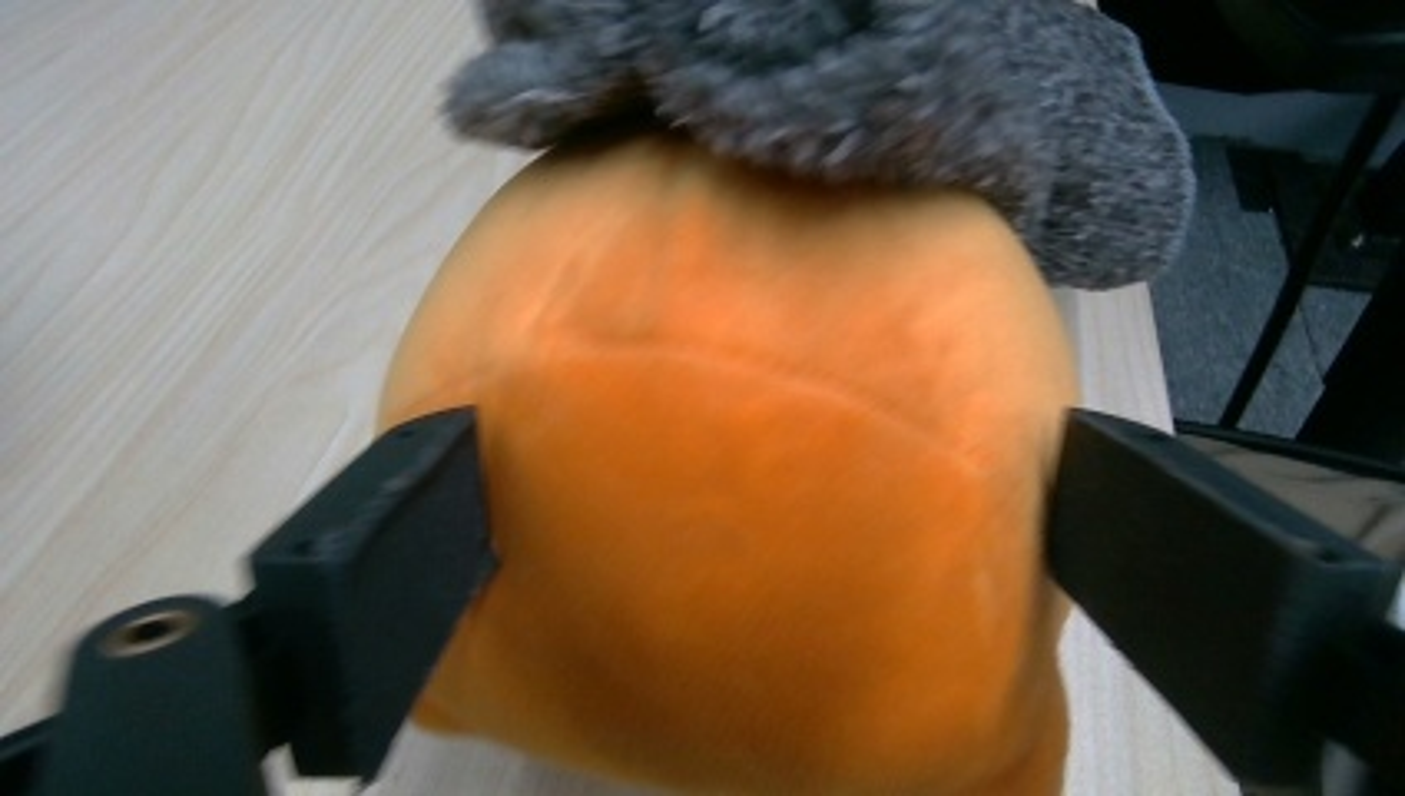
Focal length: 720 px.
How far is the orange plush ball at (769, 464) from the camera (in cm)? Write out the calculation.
Real size: about 6.8 cm
Edge pixels: (481, 457), (1047, 472)
Size in the image = sqrt((1047 - 481)^2 + (472 - 457)^2) = 566 px
Depth = focal length * real size / size in the image = 720 * 6.8 / 566 = 8.7 cm
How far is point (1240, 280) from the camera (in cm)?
108.9
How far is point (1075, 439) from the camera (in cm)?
8.5
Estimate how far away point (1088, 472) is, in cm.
8.2
